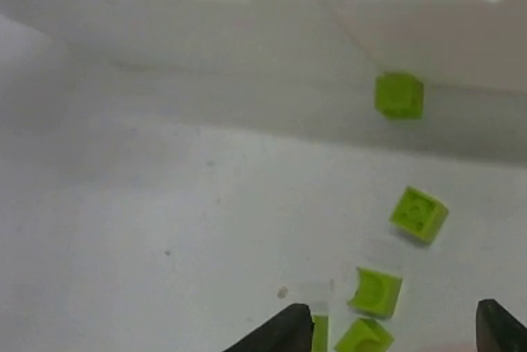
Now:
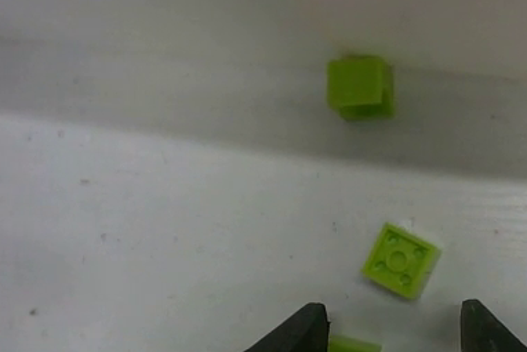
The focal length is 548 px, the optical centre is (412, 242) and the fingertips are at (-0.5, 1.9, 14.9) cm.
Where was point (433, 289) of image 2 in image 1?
[442, 237]
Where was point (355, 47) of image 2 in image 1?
[393, 69]
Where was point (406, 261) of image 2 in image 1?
[420, 213]
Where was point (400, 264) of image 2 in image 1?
[416, 215]
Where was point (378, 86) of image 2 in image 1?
[409, 95]
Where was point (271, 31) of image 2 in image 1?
[337, 56]
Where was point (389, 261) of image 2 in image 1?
[409, 213]
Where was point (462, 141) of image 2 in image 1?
[470, 135]
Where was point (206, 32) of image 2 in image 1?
[297, 58]
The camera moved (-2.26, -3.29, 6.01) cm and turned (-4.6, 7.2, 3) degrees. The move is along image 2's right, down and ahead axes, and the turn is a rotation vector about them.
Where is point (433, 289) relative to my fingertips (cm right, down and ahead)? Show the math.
Match in image 1: (442, 237)
Lens distortion: small
Corrected for the turn = (442, 237) rotated by (4.6, -7.2, -3) degrees = (372, 193)
Parallax in y = 193 - 289 = -96 px
Pixels from centre = 193 - 242 = -49 px
Depth = (focal length * move down - pixels from centre * move ahead) / parallax = (548 * (-3.29) - (-49) * 6.01) / (-96) = (-1802.92 - (-294.49)) / (-96) = -1508.43 / (-96) = 15.7 cm
Right of the camera = (x - centre x) * depth / focal length = (433 - 412) * 15.7 / 548 = 0.6 cm
Down from the camera = (y - centre y) * depth / focal length = (289 - 242) * 15.7 / 548 = 1.3 cm
Offset = (right, down, depth) - fingertips = (0.6, 1.3, 15.7) - (-0.5, 1.9, 14.9) = (1.1, -0.6, 0.8) cm
Would the fingertips close on that exact spot? maybe
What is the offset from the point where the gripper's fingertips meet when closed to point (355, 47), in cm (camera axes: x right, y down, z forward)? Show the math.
Match in image 1: (393, 69)
Lens distortion: small
Corrected for the turn = (393, 69) rotated by (4.6, -7.2, -3) degrees = (311, 20)
Parallax in x = 311 - 355 = -44 px
Pixels from centre = 311 - 412 = -101 px
Depth = (focal length * move right - pixels from centre * move ahead) / parallax = (548 * (-2.26) - (-101) * 6.01) / (-44) = (-1238.48 - (-607.01)) / (-44) = -631.47 / (-44) = 14.4 cm
Right of the camera = (x - centre x) * depth / focal length = (355 - 412) * 14.4 / 548 = -1.5 cm
Down from the camera = (y - centre y) * depth / focal length = (47 - 242) * 14.4 / 548 = -5.1 cm
Offset = (right, down, depth) - fingertips = (-1.5, -5.1, 14.4) - (-0.5, 1.9, 14.9) = (-1.0, -7.0, -0.5) cm
Would the fingertips close on that exact spot? no
